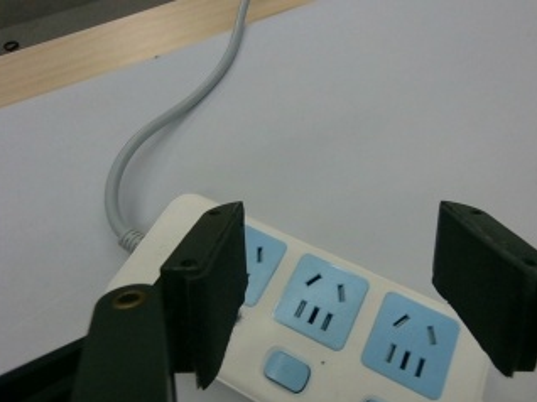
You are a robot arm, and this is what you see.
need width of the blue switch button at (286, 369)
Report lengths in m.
0.011 meters
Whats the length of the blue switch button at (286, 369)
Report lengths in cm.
1.8 centimeters
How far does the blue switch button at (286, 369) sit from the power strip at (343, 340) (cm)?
2.6 centimeters
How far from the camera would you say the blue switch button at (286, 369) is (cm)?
15.0 centimeters
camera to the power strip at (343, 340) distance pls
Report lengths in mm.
155 millimeters
